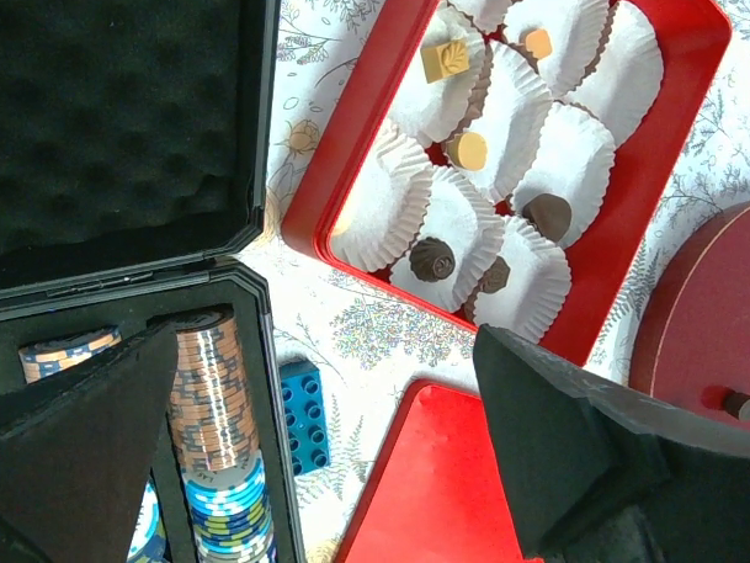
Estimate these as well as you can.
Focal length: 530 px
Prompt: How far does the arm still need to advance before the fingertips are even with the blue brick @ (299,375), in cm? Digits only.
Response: 7.0

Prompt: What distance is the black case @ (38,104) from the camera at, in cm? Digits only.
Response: 17.8

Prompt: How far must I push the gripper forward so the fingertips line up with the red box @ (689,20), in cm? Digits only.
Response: 26.6

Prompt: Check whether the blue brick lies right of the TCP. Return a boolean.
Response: False

